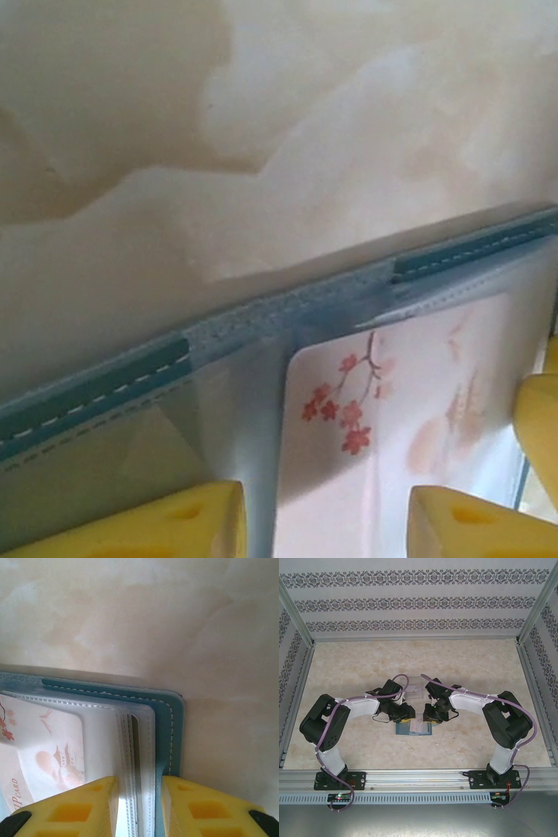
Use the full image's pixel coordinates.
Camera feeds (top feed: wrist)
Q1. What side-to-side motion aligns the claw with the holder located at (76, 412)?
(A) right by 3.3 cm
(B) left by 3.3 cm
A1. B

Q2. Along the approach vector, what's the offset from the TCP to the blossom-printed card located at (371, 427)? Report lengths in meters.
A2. 0.011 m

